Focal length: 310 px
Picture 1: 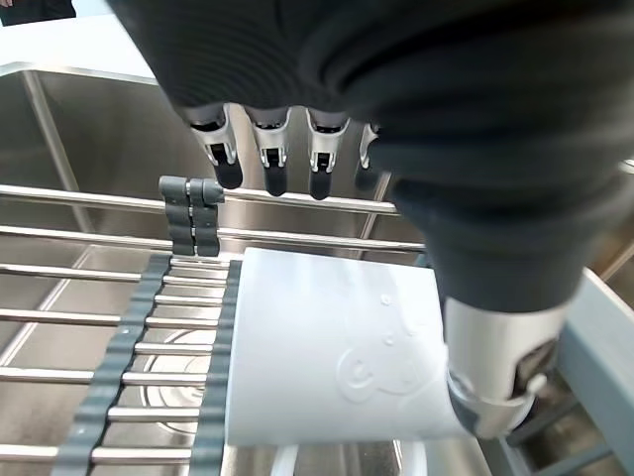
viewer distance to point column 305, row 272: 14.6 cm
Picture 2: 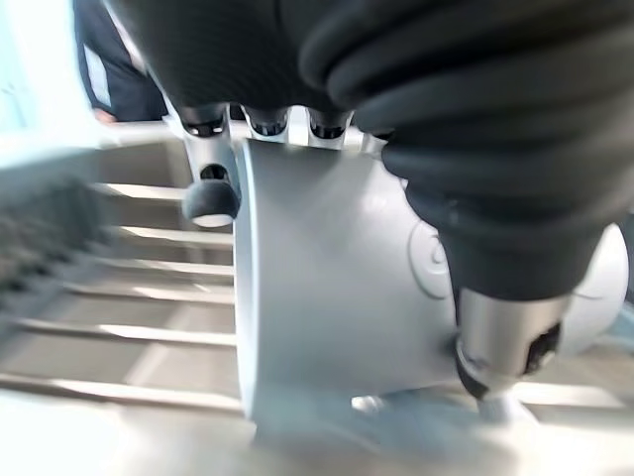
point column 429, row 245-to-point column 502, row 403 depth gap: 2.1 cm
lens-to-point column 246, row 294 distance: 15.3 cm
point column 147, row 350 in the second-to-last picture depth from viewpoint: 16.6 cm
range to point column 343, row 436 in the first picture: 11.4 cm
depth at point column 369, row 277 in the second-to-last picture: 15.2 cm
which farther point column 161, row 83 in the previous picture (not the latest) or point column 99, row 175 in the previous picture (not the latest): point column 99, row 175 in the previous picture (not the latest)
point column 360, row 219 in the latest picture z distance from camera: 10.0 cm
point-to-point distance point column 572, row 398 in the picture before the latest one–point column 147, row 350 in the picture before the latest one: 19.6 cm
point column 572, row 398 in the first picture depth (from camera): 11.9 cm
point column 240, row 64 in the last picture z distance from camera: 6.7 cm
